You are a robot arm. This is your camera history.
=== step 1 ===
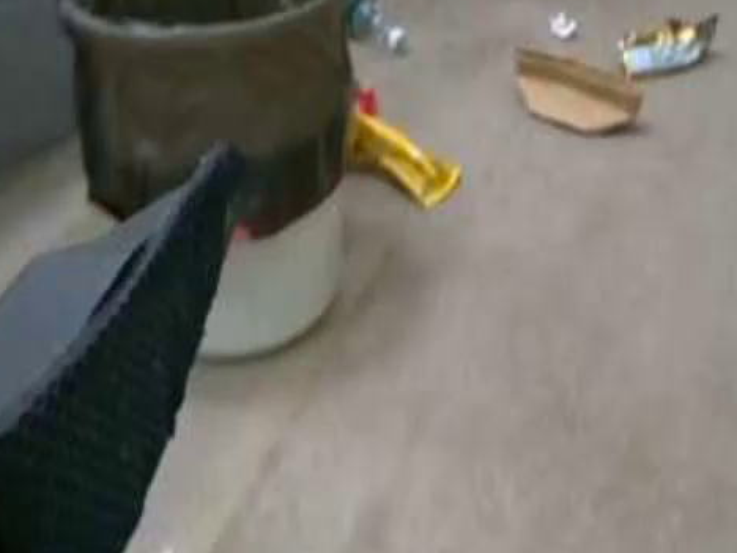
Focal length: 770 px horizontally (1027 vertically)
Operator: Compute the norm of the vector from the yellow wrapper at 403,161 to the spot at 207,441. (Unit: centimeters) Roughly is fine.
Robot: 38 cm
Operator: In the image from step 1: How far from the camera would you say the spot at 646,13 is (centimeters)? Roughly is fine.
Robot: 135 cm
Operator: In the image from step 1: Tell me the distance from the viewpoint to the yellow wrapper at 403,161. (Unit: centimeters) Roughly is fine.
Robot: 97 cm
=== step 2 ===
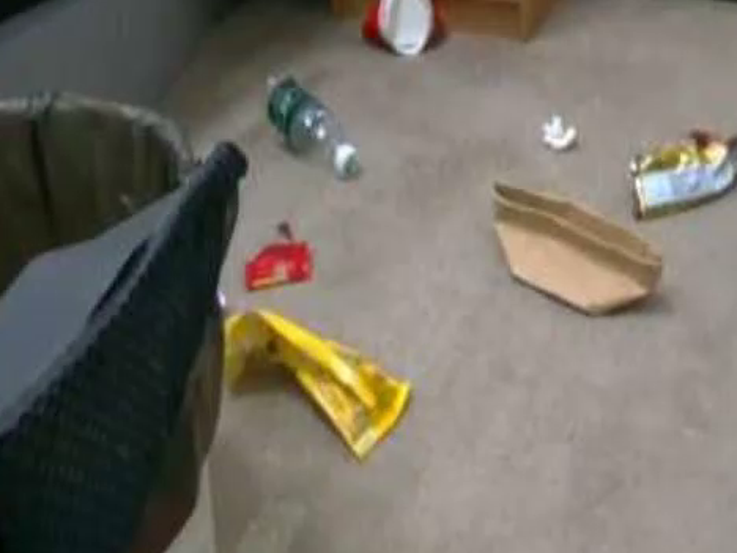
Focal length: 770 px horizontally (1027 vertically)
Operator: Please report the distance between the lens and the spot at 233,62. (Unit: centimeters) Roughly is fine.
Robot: 133 cm
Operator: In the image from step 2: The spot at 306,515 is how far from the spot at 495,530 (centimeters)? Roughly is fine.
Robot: 15 cm
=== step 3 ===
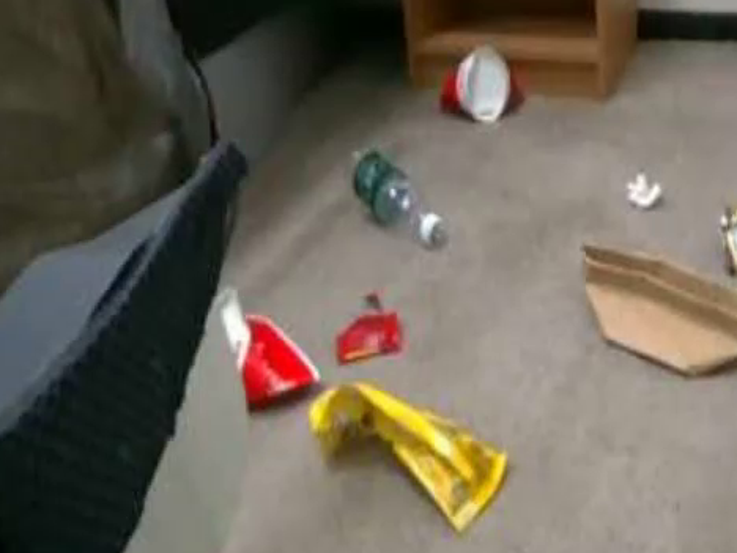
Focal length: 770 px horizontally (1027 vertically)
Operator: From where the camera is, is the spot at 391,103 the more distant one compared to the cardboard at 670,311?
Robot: Yes
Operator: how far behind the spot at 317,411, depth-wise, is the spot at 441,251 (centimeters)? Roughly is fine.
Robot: 25 cm
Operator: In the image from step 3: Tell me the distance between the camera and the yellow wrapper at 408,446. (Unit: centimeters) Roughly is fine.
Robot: 69 cm
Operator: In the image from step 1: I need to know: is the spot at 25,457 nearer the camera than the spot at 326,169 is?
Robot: Yes
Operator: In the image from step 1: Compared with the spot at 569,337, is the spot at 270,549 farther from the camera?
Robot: No
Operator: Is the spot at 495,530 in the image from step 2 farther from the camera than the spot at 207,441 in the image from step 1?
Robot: No
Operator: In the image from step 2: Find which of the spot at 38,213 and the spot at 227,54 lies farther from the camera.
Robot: The spot at 227,54
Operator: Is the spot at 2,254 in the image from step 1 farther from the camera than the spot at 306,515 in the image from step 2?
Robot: Yes
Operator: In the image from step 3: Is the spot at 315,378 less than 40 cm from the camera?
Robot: No
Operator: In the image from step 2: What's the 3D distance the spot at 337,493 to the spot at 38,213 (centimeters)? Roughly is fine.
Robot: 27 cm
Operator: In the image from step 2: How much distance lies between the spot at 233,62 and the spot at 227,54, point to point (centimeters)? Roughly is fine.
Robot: 3 cm
